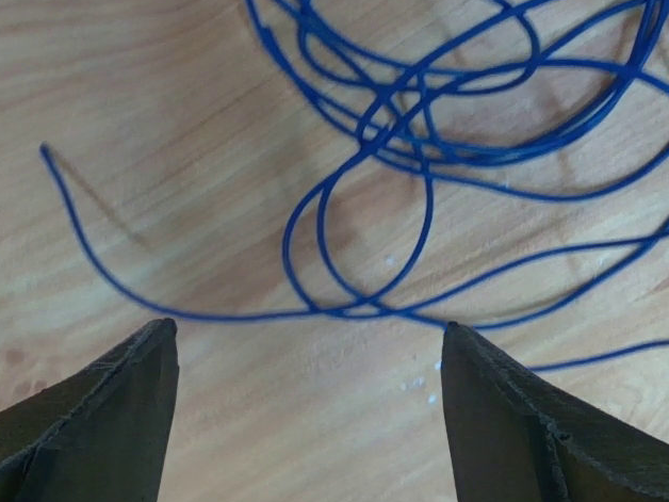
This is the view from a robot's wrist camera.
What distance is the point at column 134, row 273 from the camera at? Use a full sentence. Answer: The distance between the camera and the point at column 134, row 273 comes out to 0.190m.
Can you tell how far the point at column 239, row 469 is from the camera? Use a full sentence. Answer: The camera is separated from the point at column 239, row 469 by 0.214m.
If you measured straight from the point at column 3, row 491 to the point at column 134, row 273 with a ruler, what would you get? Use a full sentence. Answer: A string stretched from the point at column 3, row 491 to the point at column 134, row 273 would measure 0.127m.
